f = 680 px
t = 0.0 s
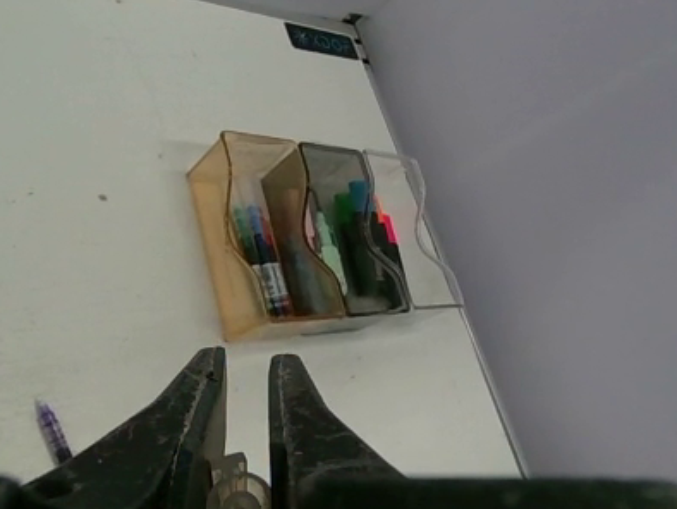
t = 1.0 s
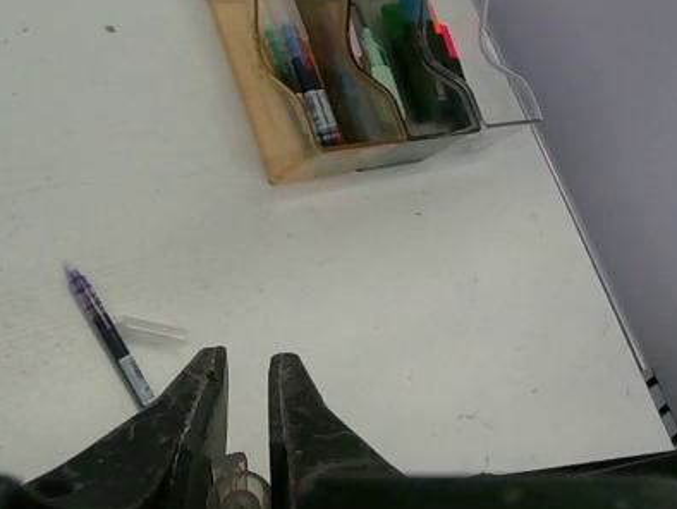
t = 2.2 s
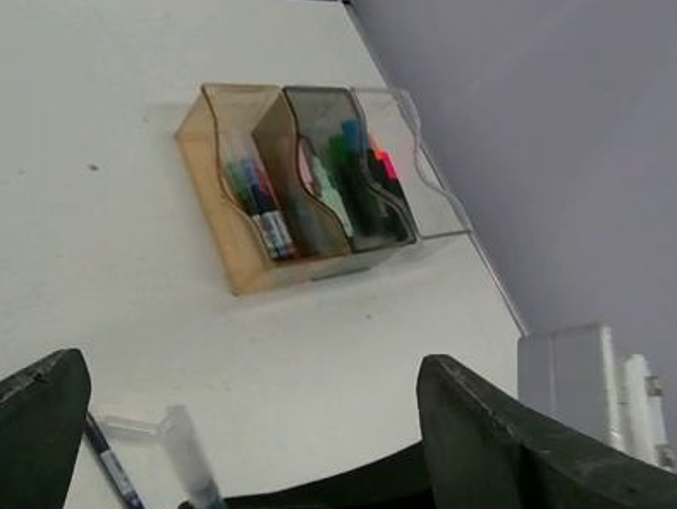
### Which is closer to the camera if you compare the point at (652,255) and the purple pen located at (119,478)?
The purple pen located at (119,478)

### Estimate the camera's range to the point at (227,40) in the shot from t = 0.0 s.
68.0 cm

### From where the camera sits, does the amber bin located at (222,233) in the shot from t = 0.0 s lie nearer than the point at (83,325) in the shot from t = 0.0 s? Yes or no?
No

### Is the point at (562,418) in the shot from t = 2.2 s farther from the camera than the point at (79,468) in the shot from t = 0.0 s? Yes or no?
Yes

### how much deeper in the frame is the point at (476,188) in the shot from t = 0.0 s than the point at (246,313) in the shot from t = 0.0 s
27.2 cm

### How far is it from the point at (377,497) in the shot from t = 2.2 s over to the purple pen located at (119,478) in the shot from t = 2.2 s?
25.0 cm

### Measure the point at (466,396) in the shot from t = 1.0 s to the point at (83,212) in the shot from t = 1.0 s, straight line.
31.1 cm

